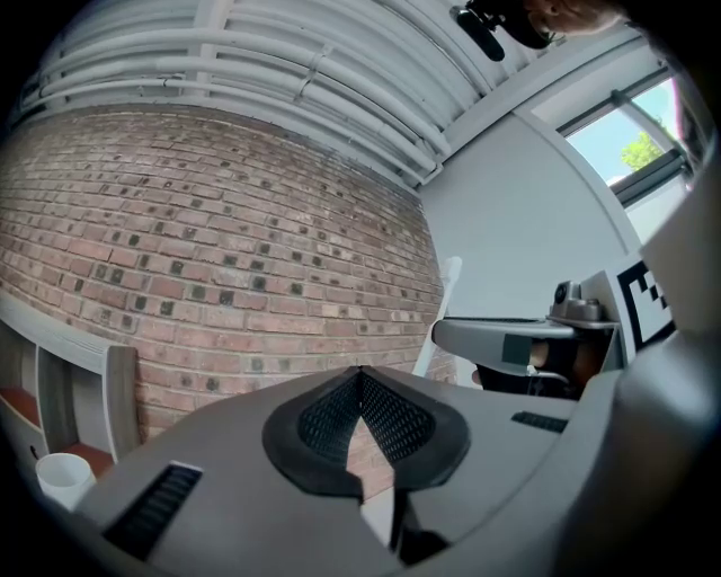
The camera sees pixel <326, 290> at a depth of 58.3 centimeters.
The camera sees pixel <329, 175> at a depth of 78.7 centimeters.
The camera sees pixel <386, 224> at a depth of 92.1 centimeters.
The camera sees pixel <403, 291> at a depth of 82.1 centimeters.
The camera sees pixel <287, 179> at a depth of 63.0 centimeters.
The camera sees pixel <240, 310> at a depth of 41.1 centimeters.
